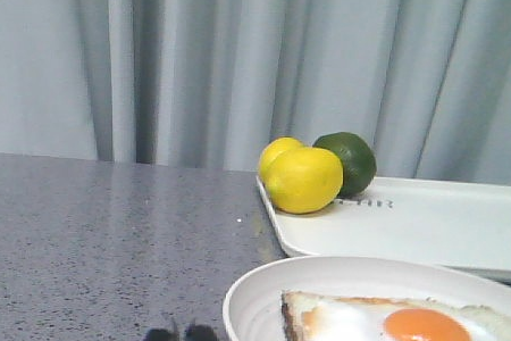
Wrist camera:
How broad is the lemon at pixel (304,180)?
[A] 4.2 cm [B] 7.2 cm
[B] 7.2 cm
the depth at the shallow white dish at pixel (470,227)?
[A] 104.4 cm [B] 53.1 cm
[B] 53.1 cm
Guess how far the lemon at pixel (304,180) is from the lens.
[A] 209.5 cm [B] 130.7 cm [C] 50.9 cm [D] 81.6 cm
[C] 50.9 cm
